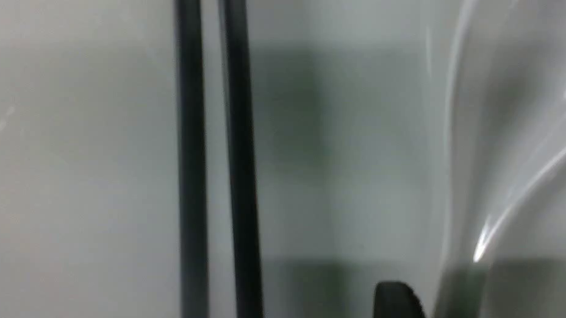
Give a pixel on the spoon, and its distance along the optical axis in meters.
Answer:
(502,164), 0.123 meters

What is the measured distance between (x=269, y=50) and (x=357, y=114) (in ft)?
0.078

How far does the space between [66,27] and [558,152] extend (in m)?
0.111

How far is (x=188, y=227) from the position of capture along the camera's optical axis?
0.135 m

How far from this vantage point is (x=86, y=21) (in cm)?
12.1

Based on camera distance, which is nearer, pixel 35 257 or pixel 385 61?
pixel 385 61

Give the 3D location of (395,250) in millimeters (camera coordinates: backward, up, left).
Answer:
(-132, -22, -27)

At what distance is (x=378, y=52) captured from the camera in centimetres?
11.8

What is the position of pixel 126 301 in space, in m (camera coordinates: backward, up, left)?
(-0.143, -0.037, 0.040)

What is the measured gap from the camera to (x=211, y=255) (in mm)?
137

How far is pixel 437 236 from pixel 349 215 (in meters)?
0.021

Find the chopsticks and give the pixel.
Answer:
(193, 194)

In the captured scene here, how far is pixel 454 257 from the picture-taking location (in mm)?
131

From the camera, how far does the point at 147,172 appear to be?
131mm

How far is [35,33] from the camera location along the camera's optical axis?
0.123 meters

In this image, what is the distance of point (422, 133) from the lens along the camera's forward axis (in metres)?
0.122

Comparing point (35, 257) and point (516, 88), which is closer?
point (516, 88)
